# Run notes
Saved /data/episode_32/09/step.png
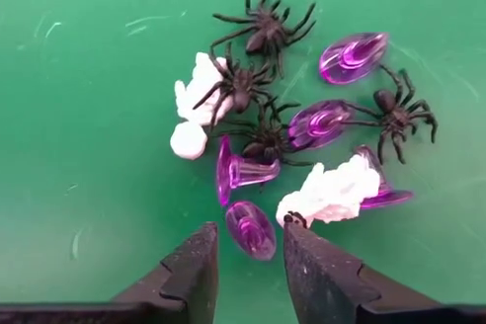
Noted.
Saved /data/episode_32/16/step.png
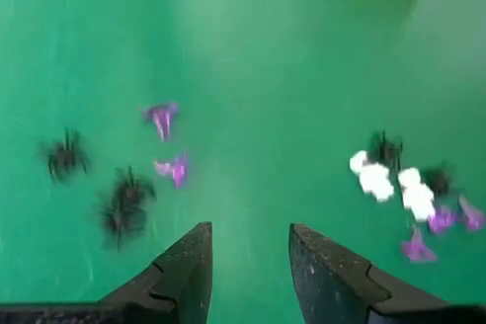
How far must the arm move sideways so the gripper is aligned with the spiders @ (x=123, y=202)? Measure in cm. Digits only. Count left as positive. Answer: 7.1
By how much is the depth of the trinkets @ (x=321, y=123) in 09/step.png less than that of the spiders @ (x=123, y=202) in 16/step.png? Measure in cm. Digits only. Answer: 8.6
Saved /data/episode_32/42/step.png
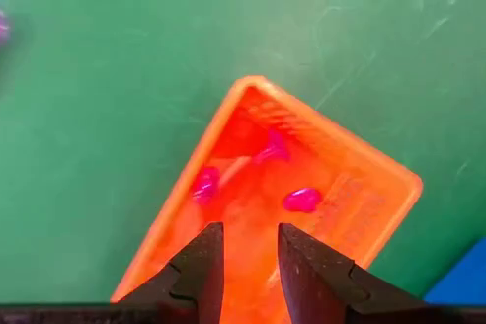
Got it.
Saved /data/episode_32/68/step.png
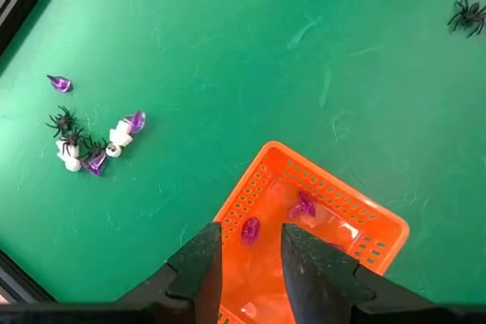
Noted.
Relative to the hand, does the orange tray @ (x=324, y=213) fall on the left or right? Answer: right
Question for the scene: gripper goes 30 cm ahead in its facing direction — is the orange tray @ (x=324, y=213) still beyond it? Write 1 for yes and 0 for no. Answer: 0
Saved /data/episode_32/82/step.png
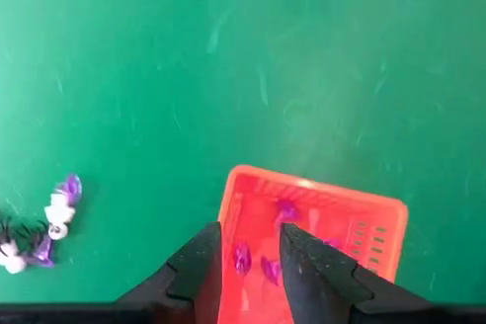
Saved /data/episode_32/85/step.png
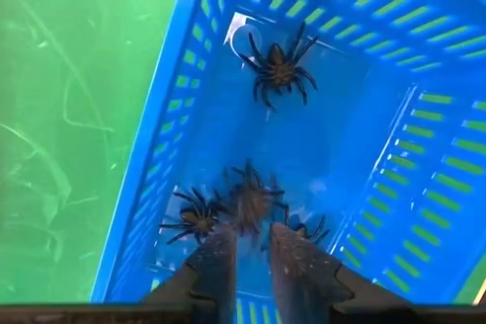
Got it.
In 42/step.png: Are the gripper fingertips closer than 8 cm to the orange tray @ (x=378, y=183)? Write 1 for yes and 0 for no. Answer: 0
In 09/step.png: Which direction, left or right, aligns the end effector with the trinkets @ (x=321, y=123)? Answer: right
